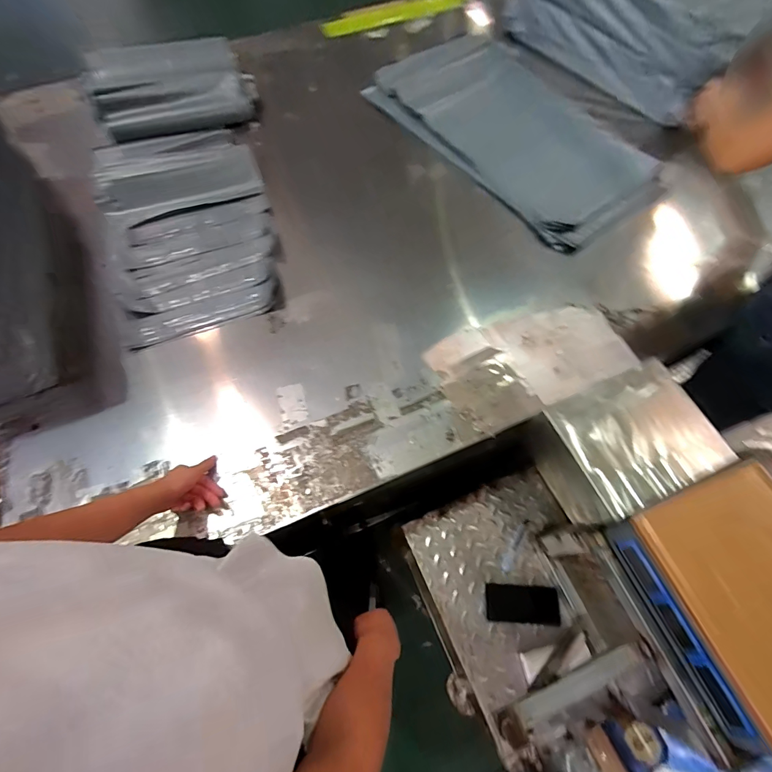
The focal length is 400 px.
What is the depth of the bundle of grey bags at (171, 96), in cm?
103.9
